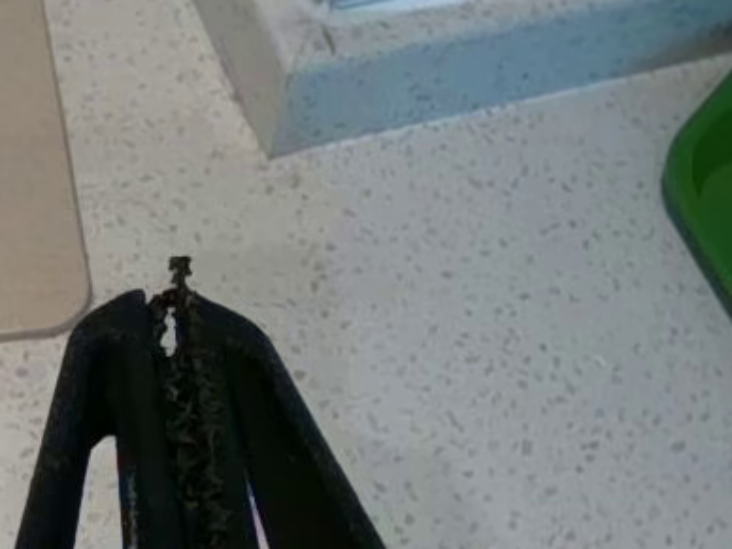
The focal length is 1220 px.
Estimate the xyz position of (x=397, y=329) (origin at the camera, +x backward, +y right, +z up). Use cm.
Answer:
(-37.7, 0.7, -1.7)

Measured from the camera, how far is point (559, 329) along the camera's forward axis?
39.0 centimetres

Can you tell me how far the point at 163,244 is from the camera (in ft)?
1.228

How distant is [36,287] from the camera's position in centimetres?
35.5

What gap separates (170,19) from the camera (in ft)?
1.388

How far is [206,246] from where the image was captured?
0.378 m

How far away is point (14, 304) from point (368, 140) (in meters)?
0.131

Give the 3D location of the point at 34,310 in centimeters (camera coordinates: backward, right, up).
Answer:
(-35.0, -9.7, -1.0)

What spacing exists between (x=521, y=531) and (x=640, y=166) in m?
0.139

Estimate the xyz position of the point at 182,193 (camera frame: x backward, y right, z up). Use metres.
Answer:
(-0.387, -0.059, 0.026)

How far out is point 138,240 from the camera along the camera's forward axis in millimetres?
373

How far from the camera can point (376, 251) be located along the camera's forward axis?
39.1 cm

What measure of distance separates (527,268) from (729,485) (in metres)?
0.085

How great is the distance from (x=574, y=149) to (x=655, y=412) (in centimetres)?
9.5

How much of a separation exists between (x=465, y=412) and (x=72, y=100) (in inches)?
6.28

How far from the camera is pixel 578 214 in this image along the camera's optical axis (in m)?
0.417

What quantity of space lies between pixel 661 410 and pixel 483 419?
0.053 metres

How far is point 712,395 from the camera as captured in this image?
390 millimetres
